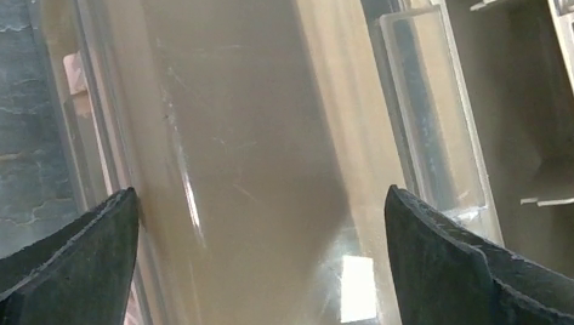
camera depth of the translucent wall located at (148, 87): 15.1 centimeters
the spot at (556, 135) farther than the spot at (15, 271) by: 16.4 centimeters
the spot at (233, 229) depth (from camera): 15.6 centimeters
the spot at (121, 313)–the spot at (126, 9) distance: 8.5 centimeters
